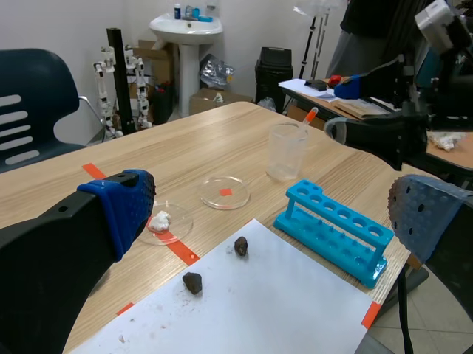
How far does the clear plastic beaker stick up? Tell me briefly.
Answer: The clear plastic beaker rises 0.098m from the work surface.
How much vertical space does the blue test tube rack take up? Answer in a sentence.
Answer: In this pose, the height of the blue test tube rack is 0.074m.
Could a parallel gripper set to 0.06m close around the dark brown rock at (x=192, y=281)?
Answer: yes
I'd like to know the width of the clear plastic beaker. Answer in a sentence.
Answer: A gripper closing on the clear plastic beaker needs an opening of about 0.067m.
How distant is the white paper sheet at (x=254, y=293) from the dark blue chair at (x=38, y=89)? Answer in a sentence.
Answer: The direct distance between the dark blue chair at (x=38, y=89) and the white paper sheet at (x=254, y=293) works out to 1.030m.
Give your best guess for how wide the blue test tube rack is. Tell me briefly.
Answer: Width-wise, the blue test tube rack comes in at 0.077m.
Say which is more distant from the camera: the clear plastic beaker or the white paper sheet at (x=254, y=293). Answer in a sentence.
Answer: In terms of distance to the camera, between the clear plastic beaker and the white paper sheet at (x=254, y=293) the larger belongs to the clear plastic beaker.
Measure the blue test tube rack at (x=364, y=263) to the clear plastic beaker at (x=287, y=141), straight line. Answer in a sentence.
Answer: The actual distance between the blue test tube rack at (x=364, y=263) and the clear plastic beaker at (x=287, y=141) is close to 0.235m.
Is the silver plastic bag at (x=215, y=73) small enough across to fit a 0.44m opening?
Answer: yes
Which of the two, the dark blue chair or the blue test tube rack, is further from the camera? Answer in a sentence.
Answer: Between the dark blue chair and the blue test tube rack, the greater distance from the camera belongs to the dark blue chair.
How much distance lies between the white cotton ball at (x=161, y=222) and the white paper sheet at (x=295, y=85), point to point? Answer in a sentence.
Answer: Taking depth into account, the white cotton ball at (x=161, y=222) and the white paper sheet at (x=295, y=85) are 0.915m apart.
